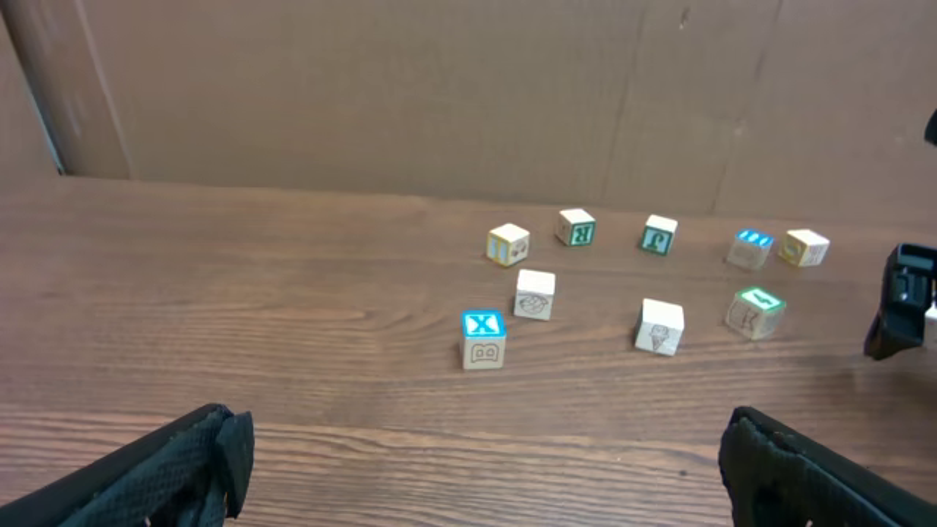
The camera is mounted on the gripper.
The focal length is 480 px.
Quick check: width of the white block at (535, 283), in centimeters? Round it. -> 3 cm.
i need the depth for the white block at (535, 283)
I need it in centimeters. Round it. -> 40 cm.
